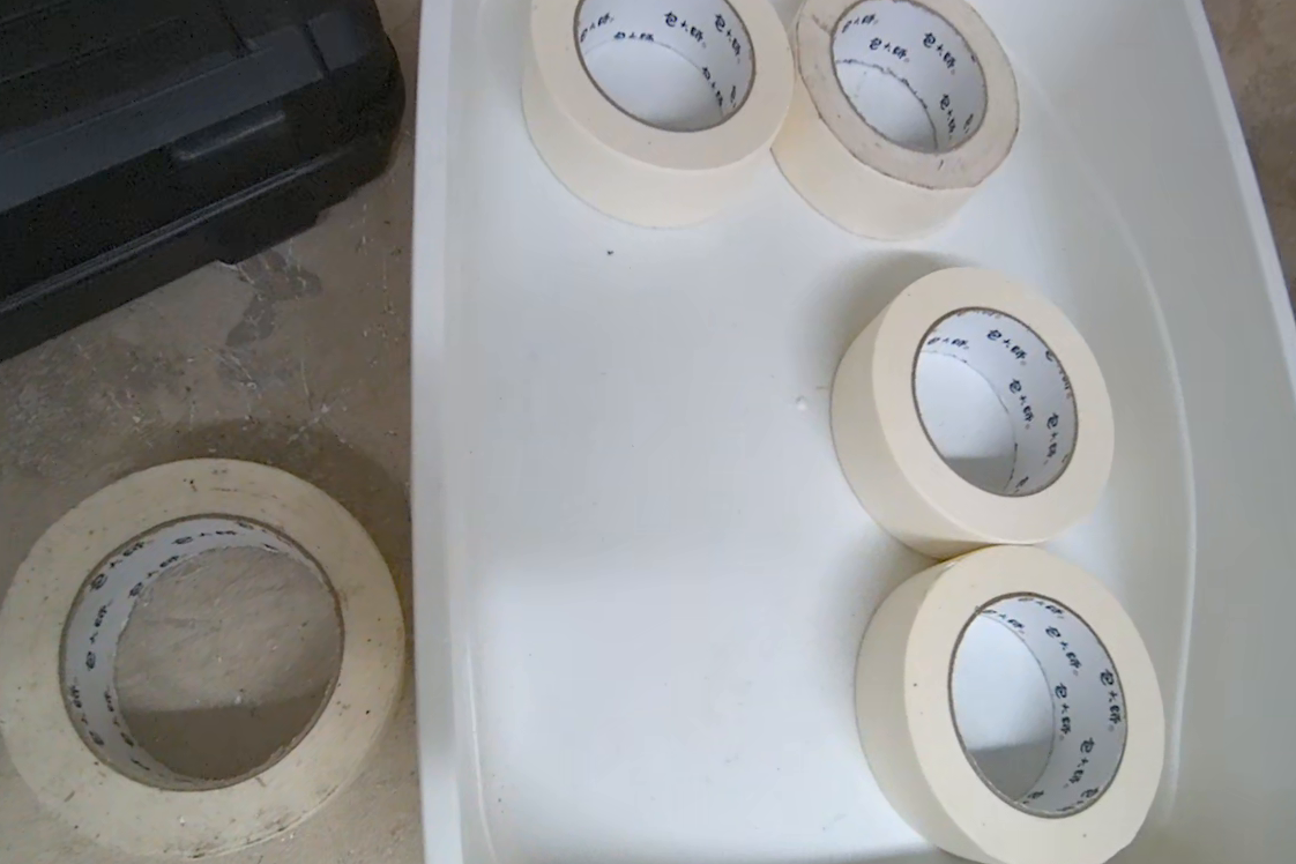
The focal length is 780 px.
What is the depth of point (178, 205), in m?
0.257
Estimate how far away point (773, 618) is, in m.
0.319
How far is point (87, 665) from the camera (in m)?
0.245
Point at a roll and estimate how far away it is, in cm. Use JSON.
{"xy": [661, 81], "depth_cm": 36.8}
